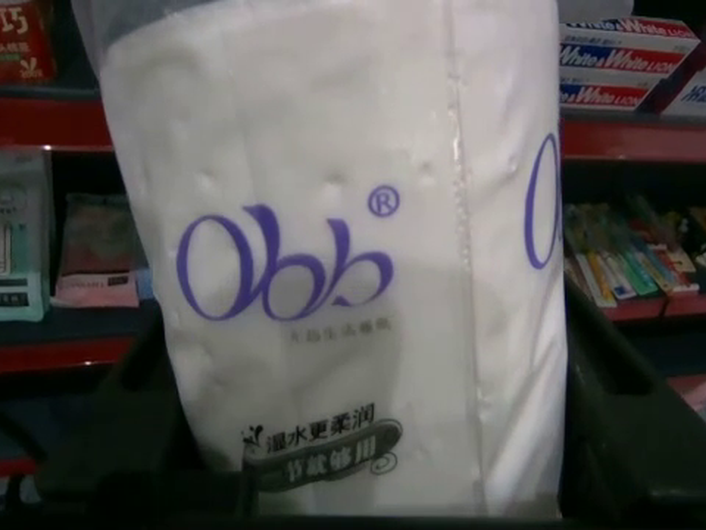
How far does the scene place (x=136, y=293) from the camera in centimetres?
69.9

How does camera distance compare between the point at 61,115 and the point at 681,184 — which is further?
the point at 681,184

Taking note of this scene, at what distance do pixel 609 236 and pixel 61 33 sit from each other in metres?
0.974

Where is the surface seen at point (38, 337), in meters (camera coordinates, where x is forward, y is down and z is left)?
(0.658, 0.105, 0.451)

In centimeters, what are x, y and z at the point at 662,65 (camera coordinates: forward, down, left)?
(46.6, -18.9, -29.2)

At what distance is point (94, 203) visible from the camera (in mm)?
754

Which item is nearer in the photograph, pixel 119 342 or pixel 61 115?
pixel 61 115

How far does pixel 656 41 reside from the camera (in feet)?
1.445

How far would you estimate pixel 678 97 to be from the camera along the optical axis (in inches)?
20.00

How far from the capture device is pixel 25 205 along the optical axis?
2.124 ft

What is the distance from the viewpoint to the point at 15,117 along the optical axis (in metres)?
0.337

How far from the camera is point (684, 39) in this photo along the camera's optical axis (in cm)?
44.5

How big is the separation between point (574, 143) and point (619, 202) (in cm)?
67.9

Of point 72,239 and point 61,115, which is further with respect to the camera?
point 72,239

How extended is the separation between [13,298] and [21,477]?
479 millimetres

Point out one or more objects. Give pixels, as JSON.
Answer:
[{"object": "soft white plastic-wrapped toilet-roll pack", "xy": [344, 265]}]

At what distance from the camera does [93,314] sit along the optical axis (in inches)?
27.05

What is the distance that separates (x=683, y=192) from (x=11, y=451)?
151.4 centimetres
